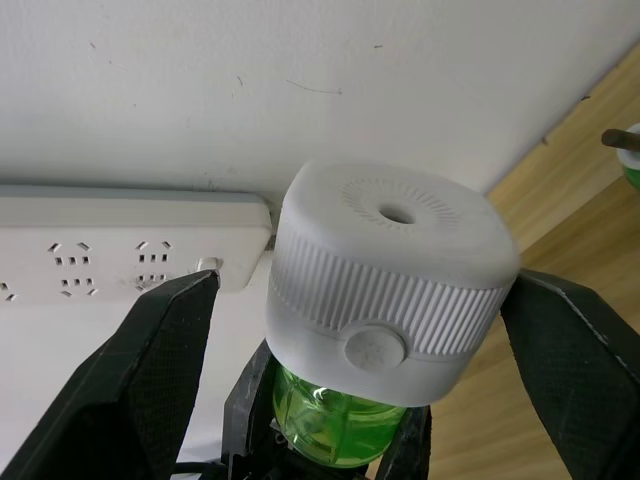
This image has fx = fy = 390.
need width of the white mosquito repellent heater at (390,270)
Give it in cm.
5.2 cm
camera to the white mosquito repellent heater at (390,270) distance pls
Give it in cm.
7.6 cm
